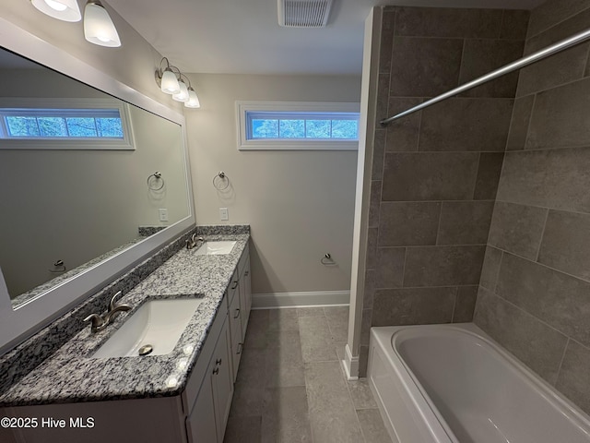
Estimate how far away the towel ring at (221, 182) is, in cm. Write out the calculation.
Edge pixels: (221, 171), (221, 191)
Physical span ≈ 20.7 cm
Apparent span = 191 - 171 = 20 px
Focal length ≈ 230 px
Depth = focal length * physical span / apparent span = 230 * 20.7 / 20 = 238.1 cm
